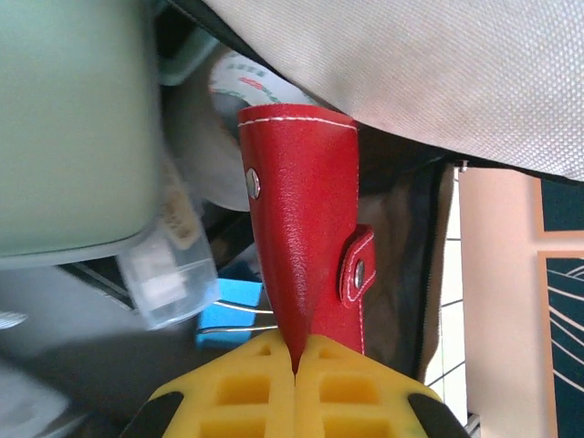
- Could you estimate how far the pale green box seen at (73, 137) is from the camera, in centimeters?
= 11.1
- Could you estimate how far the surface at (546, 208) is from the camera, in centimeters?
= 57.5
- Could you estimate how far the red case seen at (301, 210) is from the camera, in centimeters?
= 8.2
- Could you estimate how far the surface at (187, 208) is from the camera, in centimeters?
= 18.5
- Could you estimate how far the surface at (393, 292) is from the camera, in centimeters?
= 20.9
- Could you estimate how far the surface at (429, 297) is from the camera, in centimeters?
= 18.7
